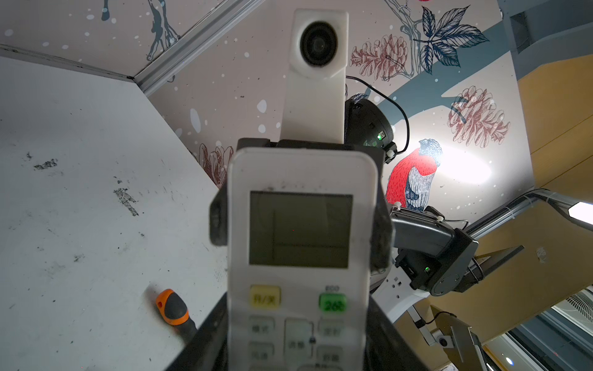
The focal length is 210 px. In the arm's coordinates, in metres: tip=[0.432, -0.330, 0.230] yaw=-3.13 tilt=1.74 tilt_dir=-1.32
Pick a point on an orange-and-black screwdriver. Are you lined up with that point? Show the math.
Orange-and-black screwdriver: pixel (173, 310)
Where the gripper would land if lowered straight down: below the picture
Error right in the picture ~ 0.014 m
Error up in the picture ~ 0.150 m
Picture right, in the arm's axes = (cos(yaw), sin(yaw)) = (cos(-3.13), sin(-3.13)) = (-1.000, -0.012)
Picture up, in the arm's axes = (-sin(yaw), cos(yaw)) = (0.012, -1.000)
Move = error right * picture right + error up * picture up = 0.014 * (-1.000, -0.012) + 0.150 * (0.012, -1.000) = (-0.012, -0.150) m
Target = tip + move = (0.432, -0.330) + (-0.012, -0.150) = (0.420, -0.480) m
Length of the move = sqrt((-0.012)**2 + (-0.150)**2) = 0.150 m
Lined up (within 0.02 m)? 0.150 >= 0.02, so no
